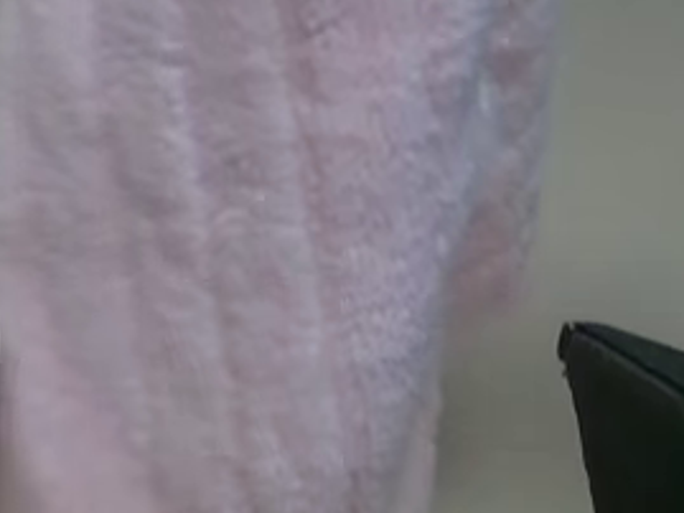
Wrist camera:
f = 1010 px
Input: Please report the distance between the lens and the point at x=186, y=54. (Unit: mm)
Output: 150 mm
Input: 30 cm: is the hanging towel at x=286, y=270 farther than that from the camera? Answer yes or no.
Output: no
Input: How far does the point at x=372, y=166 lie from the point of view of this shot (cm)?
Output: 15.1 cm
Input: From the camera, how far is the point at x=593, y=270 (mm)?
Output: 461 mm
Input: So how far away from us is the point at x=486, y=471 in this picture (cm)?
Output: 34.9 cm
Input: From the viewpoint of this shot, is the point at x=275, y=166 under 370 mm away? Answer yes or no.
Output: yes
